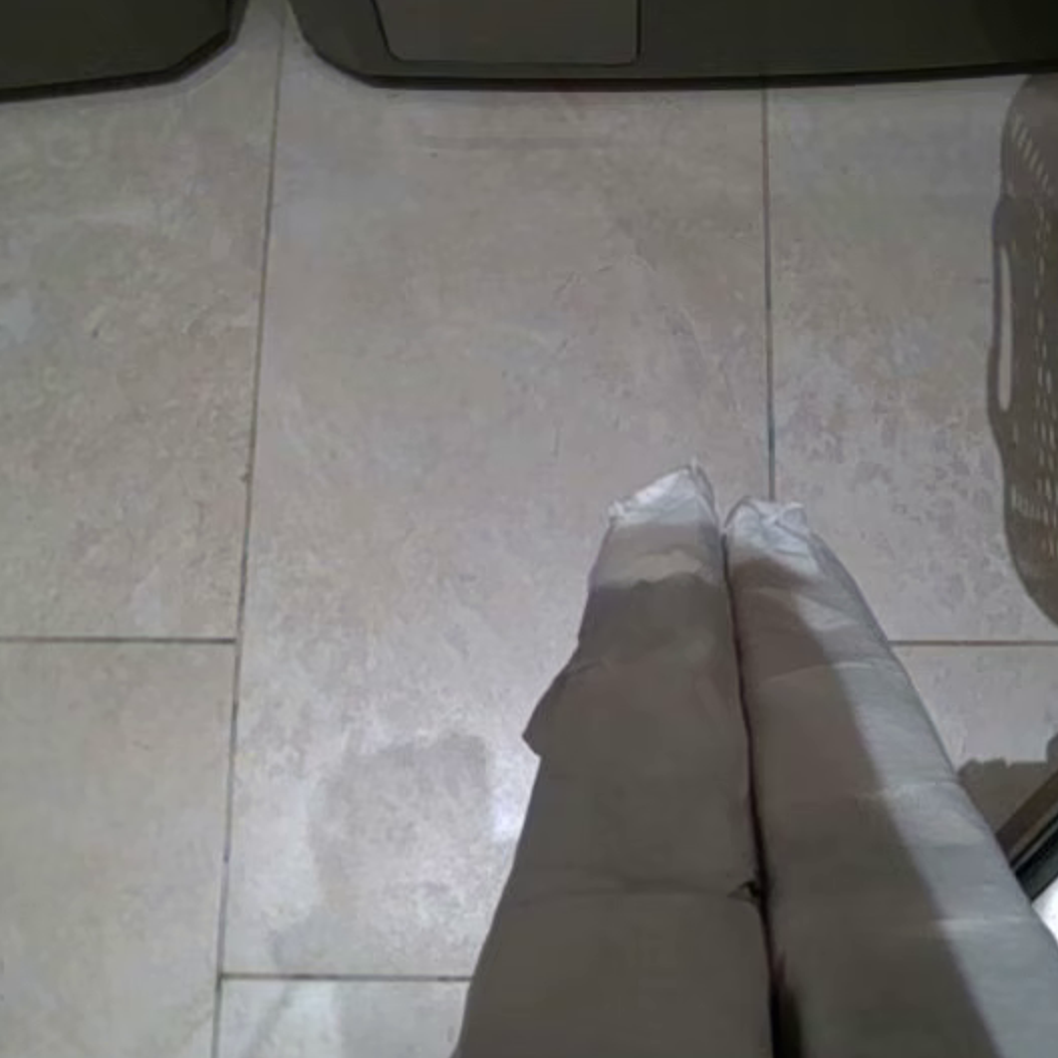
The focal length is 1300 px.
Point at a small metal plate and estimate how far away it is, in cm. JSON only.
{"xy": [478, 7], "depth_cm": 81.7}
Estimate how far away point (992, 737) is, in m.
0.821
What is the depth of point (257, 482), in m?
0.876
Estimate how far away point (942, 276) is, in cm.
88.5
